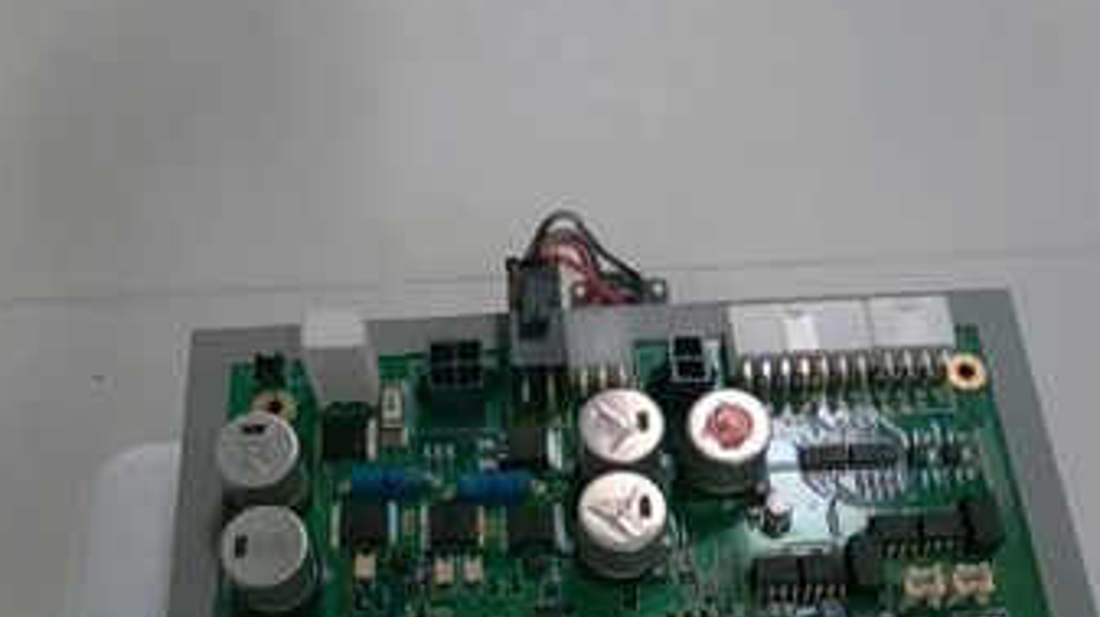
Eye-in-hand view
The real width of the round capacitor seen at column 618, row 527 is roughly 0.017 metres.
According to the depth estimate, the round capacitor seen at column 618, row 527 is 0.254 metres from the camera.
